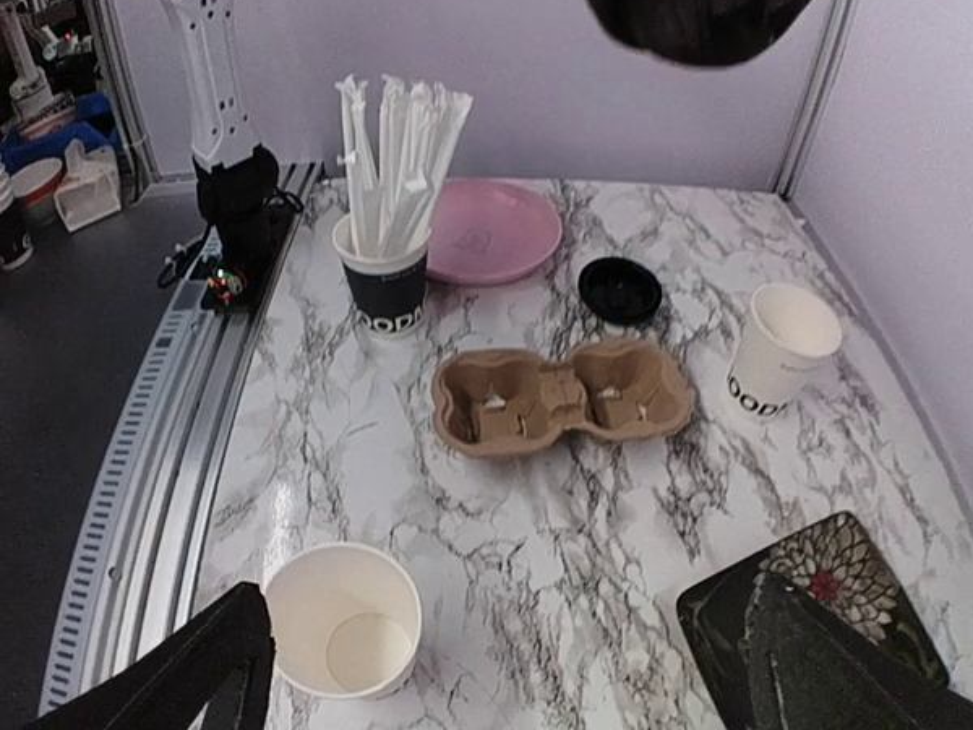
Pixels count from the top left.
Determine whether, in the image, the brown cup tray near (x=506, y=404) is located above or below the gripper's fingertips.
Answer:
above
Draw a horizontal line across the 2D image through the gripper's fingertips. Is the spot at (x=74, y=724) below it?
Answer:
yes
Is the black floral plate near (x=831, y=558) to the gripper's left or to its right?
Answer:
right
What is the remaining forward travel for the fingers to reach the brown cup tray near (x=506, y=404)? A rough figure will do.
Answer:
about 35 cm
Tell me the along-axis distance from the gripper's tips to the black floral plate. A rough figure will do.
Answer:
about 20 cm
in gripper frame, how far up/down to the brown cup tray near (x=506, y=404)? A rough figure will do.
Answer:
18 cm down
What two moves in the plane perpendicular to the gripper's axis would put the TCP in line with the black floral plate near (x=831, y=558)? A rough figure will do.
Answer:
27 cm right / 24 cm down
